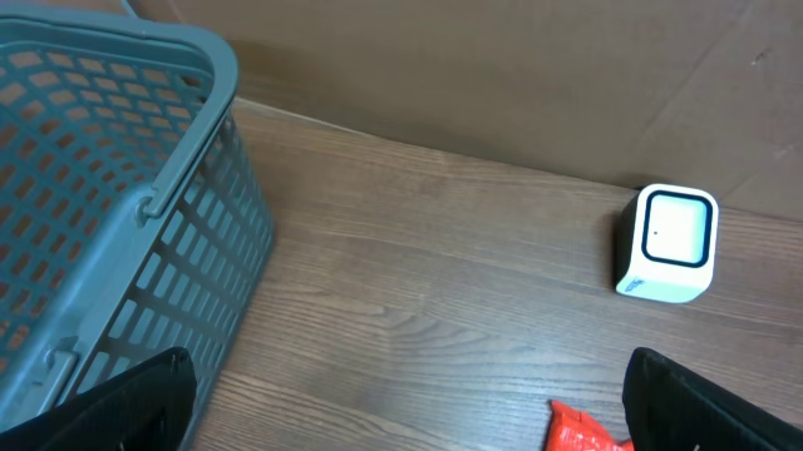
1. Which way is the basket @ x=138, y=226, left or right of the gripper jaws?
left
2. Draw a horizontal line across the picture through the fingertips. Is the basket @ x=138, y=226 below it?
No.
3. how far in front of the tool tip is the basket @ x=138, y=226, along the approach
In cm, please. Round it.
17 cm in the pointing direction.
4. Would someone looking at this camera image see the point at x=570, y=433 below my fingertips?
Yes.
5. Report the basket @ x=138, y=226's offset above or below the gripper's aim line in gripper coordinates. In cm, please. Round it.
Shift 4 cm down.
